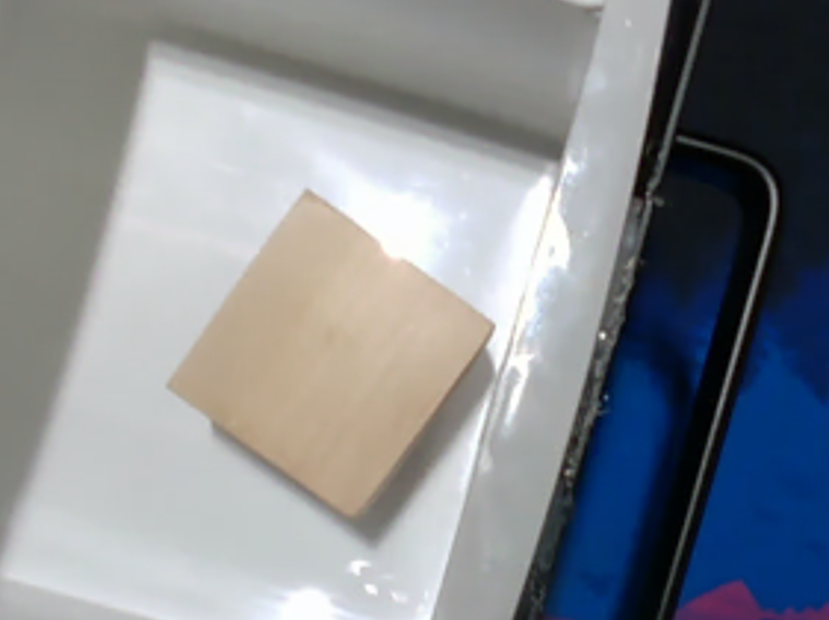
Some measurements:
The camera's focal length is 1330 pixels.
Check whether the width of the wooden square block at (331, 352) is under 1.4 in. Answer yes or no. no
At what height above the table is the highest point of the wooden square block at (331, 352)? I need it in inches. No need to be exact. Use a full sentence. The top of the wooden square block at (331, 352) is 6 in above the table.
